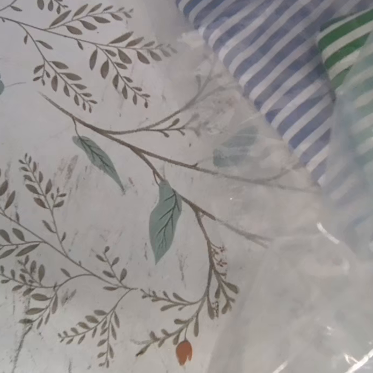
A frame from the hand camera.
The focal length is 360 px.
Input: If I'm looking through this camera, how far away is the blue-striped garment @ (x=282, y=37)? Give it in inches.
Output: 8.5in.
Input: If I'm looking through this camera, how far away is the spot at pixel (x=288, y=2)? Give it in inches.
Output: 8.7in.
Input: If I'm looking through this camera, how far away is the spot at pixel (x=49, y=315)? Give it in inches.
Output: 7.0in.
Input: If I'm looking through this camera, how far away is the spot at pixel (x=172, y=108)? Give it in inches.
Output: 8.1in.
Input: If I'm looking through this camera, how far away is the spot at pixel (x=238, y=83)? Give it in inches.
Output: 8.2in.
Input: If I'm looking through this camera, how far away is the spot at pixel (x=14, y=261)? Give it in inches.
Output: 7.3in.
